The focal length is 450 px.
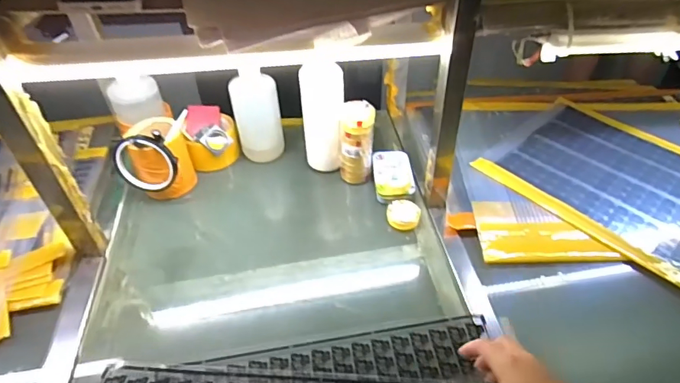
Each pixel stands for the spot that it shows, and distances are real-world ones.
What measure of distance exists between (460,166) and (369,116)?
0.198 m

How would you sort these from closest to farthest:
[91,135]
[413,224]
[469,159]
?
[413,224]
[469,159]
[91,135]

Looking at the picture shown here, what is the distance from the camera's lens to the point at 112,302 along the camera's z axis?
610mm

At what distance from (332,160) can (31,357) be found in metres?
0.461

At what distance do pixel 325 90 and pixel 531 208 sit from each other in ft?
1.242

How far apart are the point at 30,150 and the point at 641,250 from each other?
805mm

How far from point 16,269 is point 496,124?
0.801 meters

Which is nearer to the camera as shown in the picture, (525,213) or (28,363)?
(28,363)

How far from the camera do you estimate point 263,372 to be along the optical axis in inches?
20.67

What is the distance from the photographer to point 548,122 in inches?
33.39

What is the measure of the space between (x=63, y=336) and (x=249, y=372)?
229mm

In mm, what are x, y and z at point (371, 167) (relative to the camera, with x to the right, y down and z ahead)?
(55, -40, 747)

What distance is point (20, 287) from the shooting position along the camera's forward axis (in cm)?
60.7

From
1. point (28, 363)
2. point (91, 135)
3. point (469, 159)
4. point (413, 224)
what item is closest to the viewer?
point (28, 363)

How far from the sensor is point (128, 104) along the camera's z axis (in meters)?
0.734

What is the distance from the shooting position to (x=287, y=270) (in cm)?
64.0

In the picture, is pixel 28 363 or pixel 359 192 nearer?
pixel 28 363

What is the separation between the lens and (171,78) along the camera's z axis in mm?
744

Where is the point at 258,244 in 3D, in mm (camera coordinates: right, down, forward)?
(-153, 102, 879)

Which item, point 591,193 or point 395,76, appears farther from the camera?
point 395,76

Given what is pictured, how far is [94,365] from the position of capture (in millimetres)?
538

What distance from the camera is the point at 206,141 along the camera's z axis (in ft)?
2.446

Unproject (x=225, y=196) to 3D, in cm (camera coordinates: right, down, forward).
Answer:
(-20.1, 0.9, 82.8)
